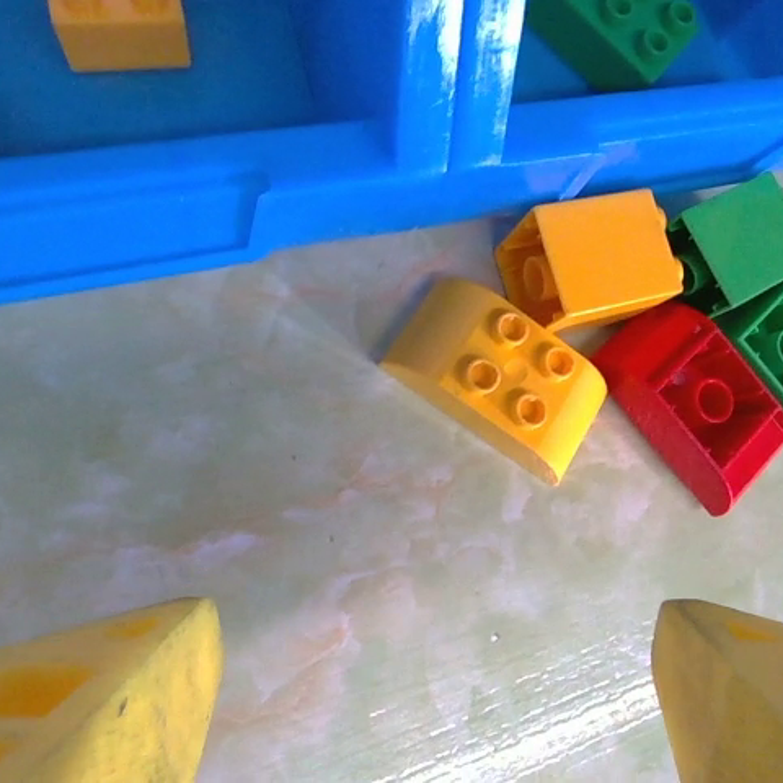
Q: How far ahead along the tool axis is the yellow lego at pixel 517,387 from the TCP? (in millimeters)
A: approx. 85 millimeters
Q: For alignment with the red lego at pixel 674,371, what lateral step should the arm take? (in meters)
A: 0.068 meters right
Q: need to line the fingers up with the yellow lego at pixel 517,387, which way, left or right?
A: right
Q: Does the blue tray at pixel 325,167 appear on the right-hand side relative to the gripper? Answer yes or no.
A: no
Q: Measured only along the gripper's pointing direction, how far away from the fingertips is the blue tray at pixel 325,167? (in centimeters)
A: approx. 6.9 centimeters
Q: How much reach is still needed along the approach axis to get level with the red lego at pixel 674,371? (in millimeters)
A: approx. 97 millimeters
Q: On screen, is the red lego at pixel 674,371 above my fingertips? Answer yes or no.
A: yes
